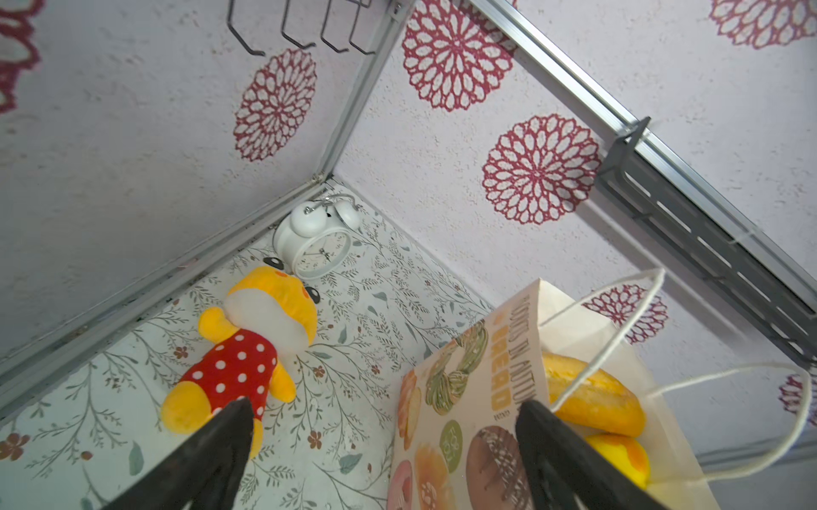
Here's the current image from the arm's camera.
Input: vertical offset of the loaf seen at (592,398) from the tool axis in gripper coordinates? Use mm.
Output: down: 138
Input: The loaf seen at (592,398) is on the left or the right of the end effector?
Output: right
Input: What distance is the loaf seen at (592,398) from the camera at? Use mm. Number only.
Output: 258
